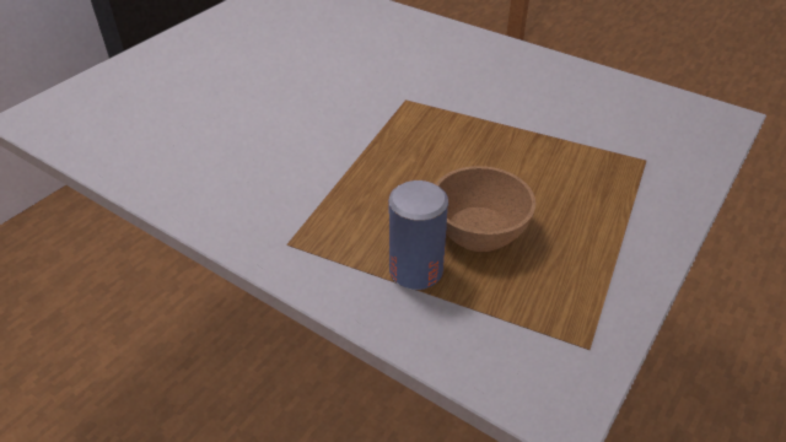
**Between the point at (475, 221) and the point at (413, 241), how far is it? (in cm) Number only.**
16

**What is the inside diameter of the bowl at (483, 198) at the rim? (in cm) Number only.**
12

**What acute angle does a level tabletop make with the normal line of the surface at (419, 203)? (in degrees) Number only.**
90

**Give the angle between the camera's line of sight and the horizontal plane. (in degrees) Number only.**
43

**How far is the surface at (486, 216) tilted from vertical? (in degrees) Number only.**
90

